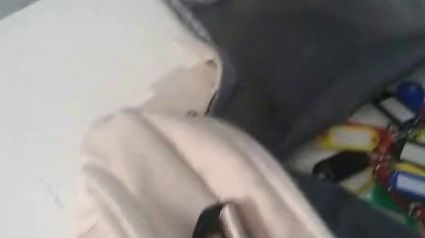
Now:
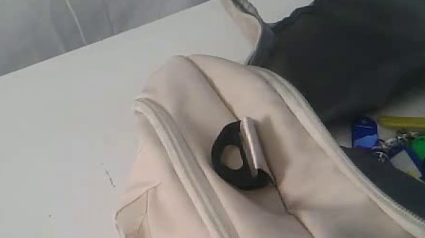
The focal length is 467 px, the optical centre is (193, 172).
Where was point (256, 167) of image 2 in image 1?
out of view
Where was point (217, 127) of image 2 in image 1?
[193, 209]
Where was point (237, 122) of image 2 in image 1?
[217, 207]
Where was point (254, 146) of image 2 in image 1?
out of view
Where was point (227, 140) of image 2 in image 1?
[207, 229]
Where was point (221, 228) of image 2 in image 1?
out of view
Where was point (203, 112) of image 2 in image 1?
[172, 188]
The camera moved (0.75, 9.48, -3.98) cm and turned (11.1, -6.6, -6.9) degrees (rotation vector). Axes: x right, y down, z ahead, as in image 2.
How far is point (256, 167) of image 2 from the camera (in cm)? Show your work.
Match in image 1: out of view, so can't triangulate
Depth: about 23.9 cm
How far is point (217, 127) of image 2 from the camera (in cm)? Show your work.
Match in image 1: (193, 209)
Lens distortion: small
Without the rotation = (193, 209) rotated by (-11.1, 6.6, 6.9) degrees = (238, 306)
Shift in y = 306 - 127 = 179 px
Pixels from centre = 306 - 172 = 134 px
Depth = (focal length * move down - pixels from centre * move ahead) / shift = (467 * 9.48 - 134 * (-3.98)) / 179 = (4427.16 - (-533.32)) / 179 = 4960.48 / 179 = 27.7 cm
